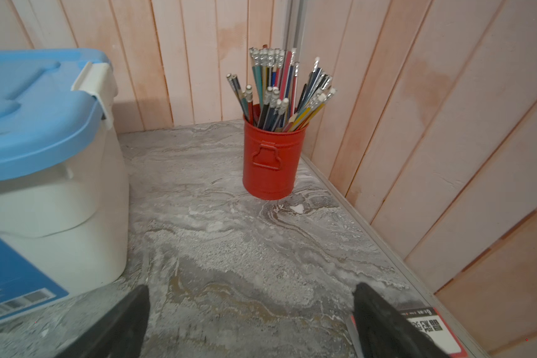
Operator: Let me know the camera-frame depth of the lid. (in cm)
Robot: 12.4
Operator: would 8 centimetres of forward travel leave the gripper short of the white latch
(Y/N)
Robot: Y.
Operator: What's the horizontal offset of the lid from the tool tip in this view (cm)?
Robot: left: 12.7
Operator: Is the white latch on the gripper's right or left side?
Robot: left
